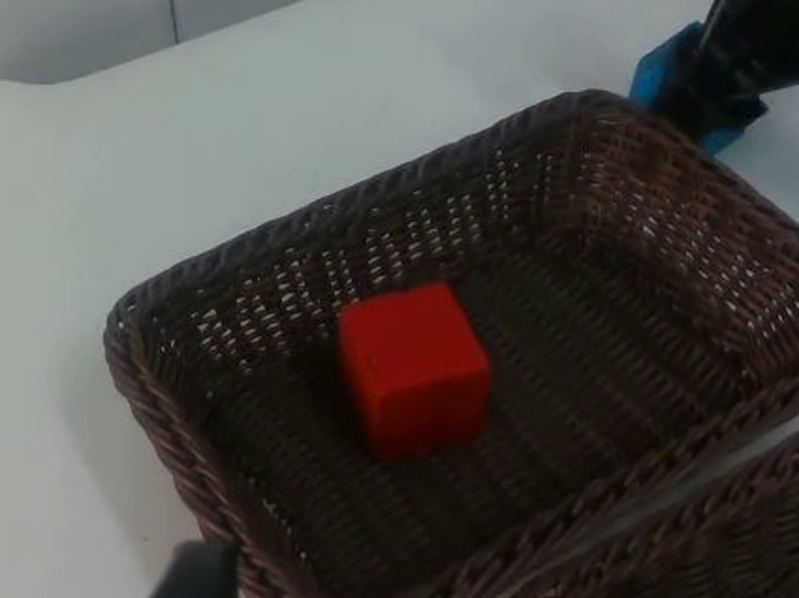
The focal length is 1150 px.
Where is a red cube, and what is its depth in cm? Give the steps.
Position in the image: (414, 369)
Edge pixels: (396, 292), (437, 446)
Size in pixels = sqrt((437 - 396)**2 + (446 - 292)**2) = 159 px
Physical size ~ 7.0 cm
Distance from the camera = focal length * physical size / size in pixels = 1150 * 7.0 / 159 = 50.6 cm
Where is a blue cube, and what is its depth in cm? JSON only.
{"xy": [653, 76], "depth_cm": 61.1}
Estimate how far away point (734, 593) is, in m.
0.459
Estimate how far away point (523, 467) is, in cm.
50.1
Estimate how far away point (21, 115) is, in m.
0.680
